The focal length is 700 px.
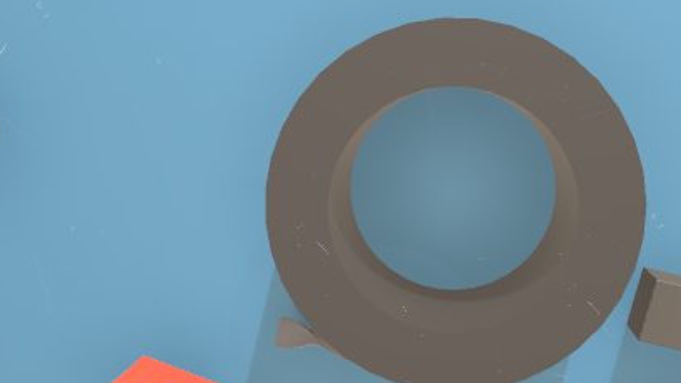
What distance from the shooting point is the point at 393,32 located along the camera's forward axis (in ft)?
0.679

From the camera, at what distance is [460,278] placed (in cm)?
26.3

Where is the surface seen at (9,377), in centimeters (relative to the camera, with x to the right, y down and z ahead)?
(-13.5, 7.6, 29.8)

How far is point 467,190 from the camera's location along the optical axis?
0.846 feet

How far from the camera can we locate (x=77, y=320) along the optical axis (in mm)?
290

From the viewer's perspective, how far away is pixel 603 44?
9.56 inches

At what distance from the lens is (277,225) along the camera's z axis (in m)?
0.221

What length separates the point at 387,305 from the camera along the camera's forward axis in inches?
8.92

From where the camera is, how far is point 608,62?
24.3cm

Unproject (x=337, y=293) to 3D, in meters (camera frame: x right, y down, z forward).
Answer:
(-0.001, 0.032, 0.221)

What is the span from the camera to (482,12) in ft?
0.813

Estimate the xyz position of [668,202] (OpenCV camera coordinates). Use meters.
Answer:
(0.119, 0.004, 0.247)
